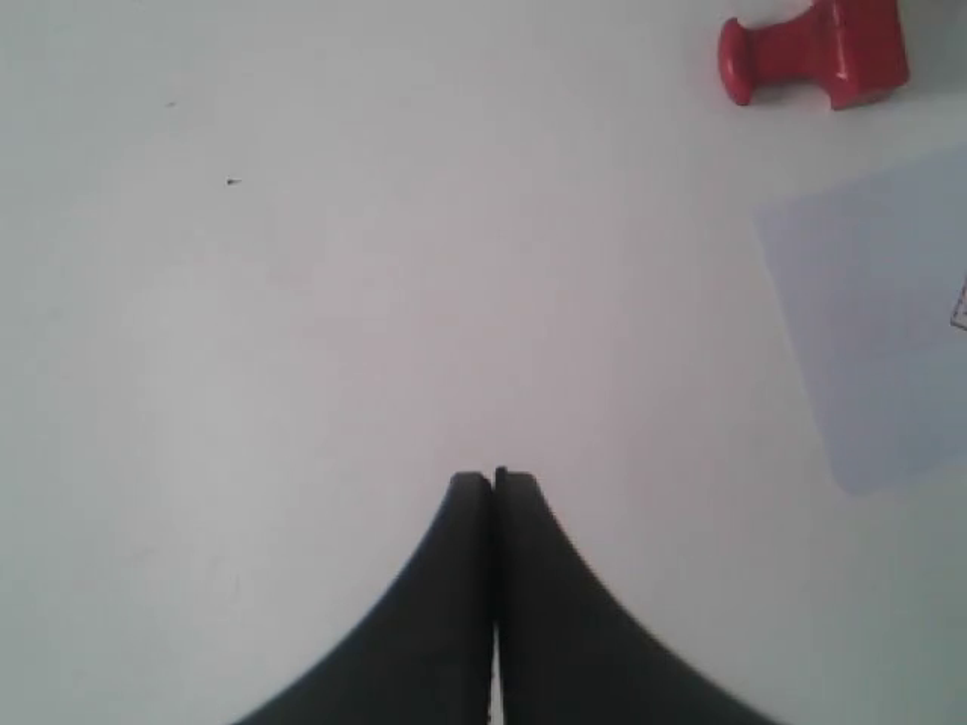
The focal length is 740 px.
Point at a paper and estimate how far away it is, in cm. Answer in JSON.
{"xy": [865, 256], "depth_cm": 25.4}
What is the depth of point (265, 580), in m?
0.244
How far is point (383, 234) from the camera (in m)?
0.251
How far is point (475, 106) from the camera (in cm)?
25.4
